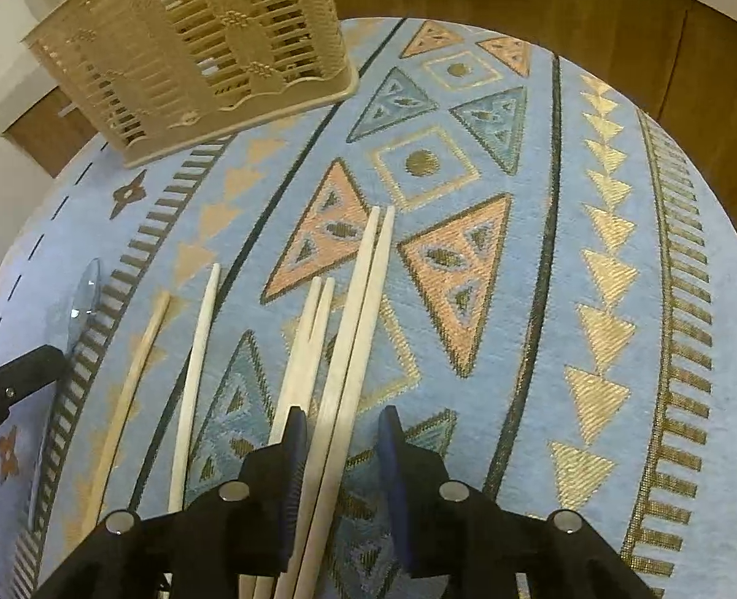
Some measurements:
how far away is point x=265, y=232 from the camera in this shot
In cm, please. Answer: 17.7 centimeters
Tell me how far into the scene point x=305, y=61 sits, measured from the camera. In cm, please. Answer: 19.3 centimeters
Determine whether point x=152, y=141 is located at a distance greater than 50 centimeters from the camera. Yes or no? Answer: No
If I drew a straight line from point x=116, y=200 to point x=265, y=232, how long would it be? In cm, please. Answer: 14.6 centimeters
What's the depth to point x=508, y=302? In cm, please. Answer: 14.0 centimeters
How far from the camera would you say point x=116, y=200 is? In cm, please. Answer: 22.4 centimeters
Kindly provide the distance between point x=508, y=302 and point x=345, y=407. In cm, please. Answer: 7.4 centimeters
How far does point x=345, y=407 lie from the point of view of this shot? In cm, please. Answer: 13.1 centimeters
